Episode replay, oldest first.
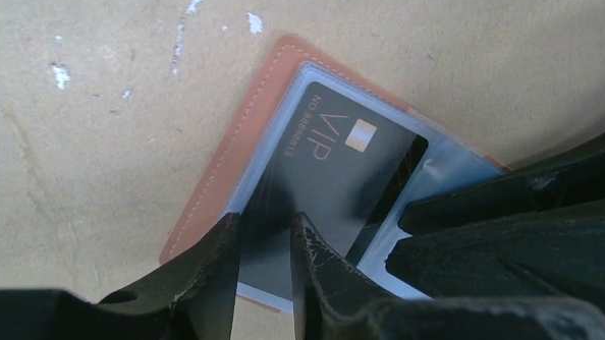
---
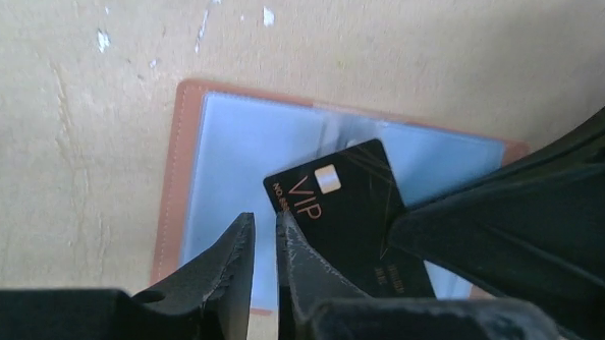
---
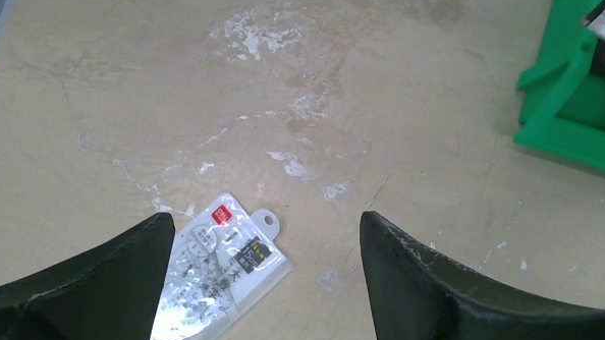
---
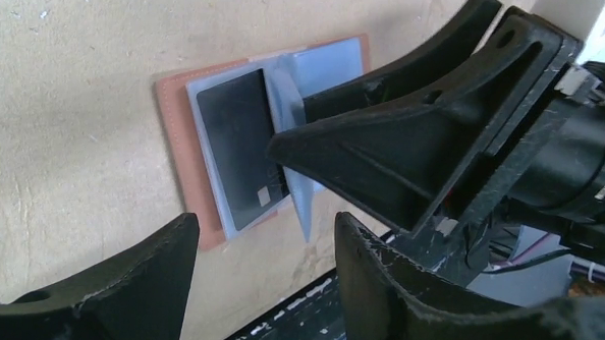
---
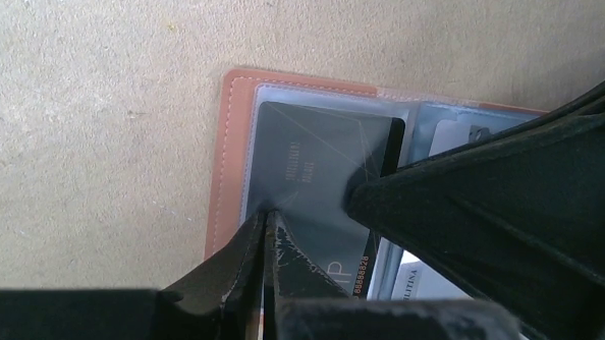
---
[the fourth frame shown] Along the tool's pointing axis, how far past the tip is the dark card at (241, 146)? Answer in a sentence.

Looking down the gripper's axis, the fingertips are behind the dark card at (241, 146) by 8.3 centimeters.

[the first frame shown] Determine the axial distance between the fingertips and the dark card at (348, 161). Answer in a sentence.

Moving straight along its axis, the tool tip reaches the level of the dark card at (348, 161) after 2.0 centimeters.

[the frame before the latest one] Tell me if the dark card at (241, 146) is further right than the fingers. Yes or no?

No

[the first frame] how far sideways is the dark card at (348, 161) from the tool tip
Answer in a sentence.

The left/right displacement of the dark card at (348, 161) relative to the tool tip is 3.2 centimeters to the right.

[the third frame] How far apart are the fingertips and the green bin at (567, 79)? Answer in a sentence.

The gap from the gripper tips to the green bin at (567, 79) is around 22.5 centimeters.

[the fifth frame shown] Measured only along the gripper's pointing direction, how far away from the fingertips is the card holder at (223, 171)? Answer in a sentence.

Along the tool axis, the card holder at (223, 171) sits beyond the tool tip by 1.5 centimeters.

